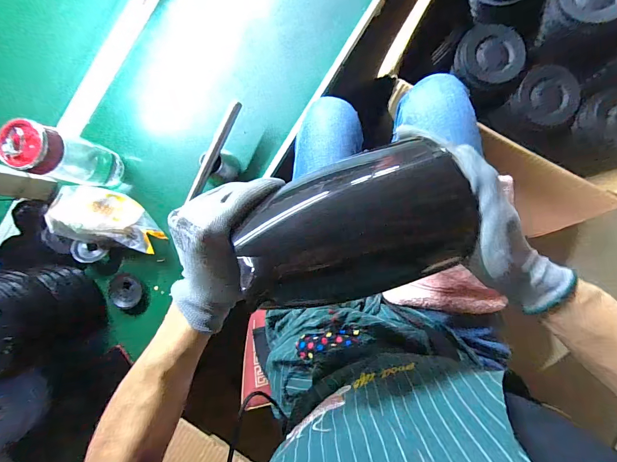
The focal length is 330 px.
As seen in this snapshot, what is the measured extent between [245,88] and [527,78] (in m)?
0.511

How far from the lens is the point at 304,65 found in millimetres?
588

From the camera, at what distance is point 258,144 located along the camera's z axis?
0.585 m

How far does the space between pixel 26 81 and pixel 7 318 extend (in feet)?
1.917

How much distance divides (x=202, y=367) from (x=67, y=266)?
315 mm

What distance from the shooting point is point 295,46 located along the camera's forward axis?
1.888 feet

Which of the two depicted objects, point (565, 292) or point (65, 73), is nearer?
point (565, 292)

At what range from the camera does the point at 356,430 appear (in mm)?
266

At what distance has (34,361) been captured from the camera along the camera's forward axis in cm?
52.3

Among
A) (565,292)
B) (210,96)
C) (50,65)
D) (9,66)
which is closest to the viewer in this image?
(565,292)

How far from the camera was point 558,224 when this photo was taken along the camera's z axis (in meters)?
0.664

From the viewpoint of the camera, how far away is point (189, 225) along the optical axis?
25.5cm

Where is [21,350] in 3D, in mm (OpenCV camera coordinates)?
(-430, 179, 490)

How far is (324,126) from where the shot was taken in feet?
1.635

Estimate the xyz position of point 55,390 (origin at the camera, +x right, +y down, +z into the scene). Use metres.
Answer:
(-0.445, 0.279, 0.577)

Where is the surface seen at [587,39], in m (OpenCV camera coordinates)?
(0.481, -0.331, 0.583)

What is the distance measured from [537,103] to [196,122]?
0.645 meters

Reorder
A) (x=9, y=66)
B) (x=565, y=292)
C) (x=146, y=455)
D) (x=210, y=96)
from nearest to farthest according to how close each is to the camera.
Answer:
1. (x=565, y=292)
2. (x=146, y=455)
3. (x=210, y=96)
4. (x=9, y=66)

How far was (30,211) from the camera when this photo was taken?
602mm

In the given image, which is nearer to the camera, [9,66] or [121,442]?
[121,442]

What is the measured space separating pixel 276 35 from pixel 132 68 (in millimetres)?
261

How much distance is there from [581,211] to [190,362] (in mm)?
686

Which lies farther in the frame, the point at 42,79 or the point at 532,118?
the point at 42,79
